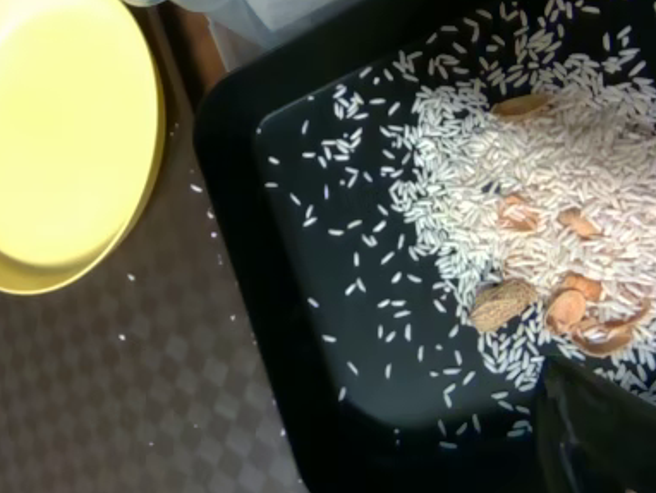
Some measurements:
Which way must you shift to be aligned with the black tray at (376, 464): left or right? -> Confirmed: right.
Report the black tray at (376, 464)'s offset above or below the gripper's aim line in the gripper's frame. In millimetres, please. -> The gripper should go 131 millimetres down.
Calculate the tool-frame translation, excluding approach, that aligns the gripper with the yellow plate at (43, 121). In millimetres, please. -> Move 125 millimetres left and 24 millimetres down.
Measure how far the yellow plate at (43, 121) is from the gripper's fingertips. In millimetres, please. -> 279 millimetres.
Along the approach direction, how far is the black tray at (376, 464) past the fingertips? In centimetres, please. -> 9.8 centimetres along the approach axis.
